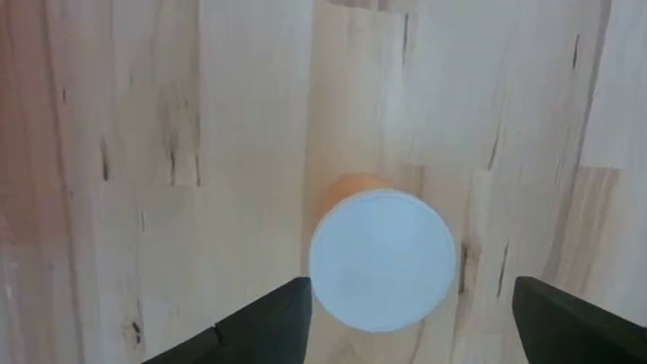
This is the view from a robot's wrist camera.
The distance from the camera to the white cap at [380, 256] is 4.7 inches.
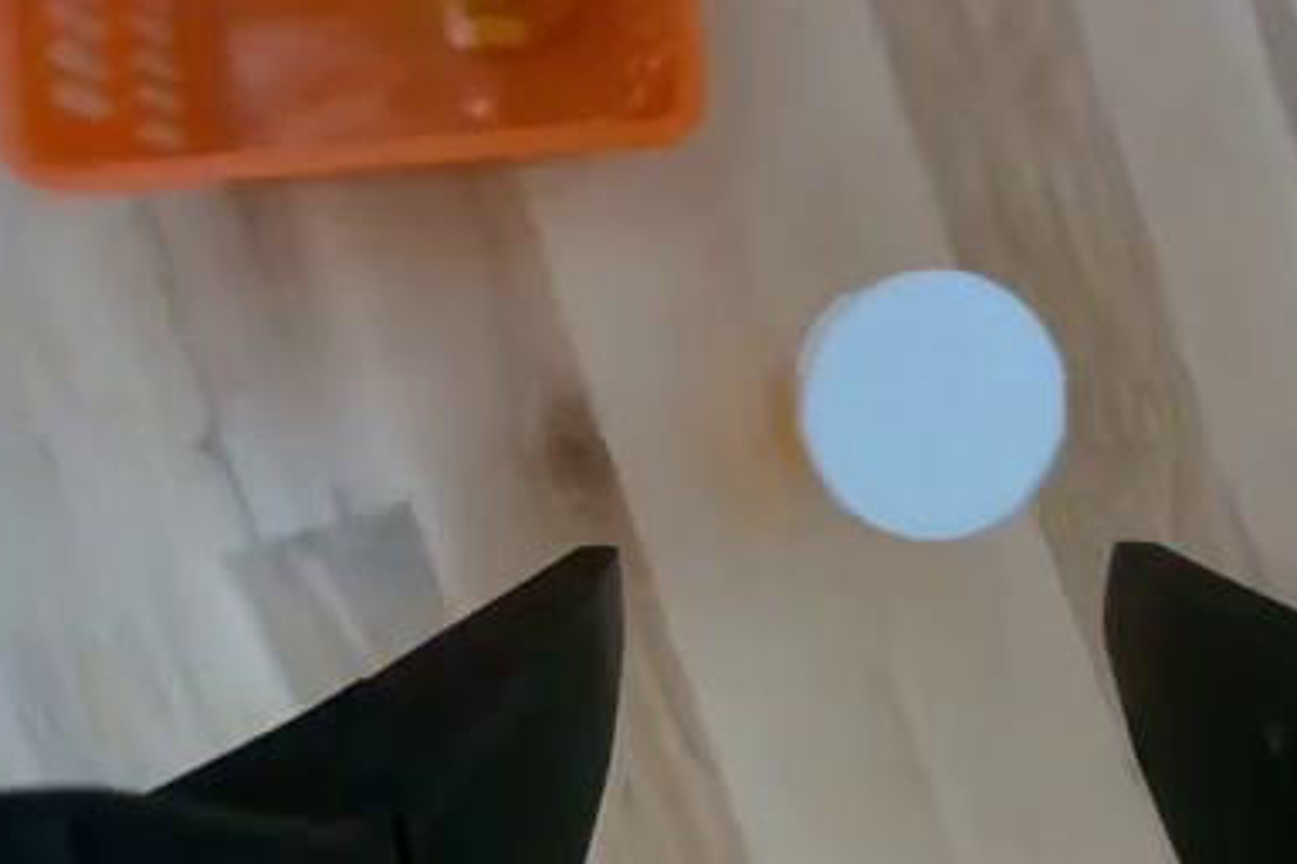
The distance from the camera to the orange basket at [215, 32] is 9.0 inches.
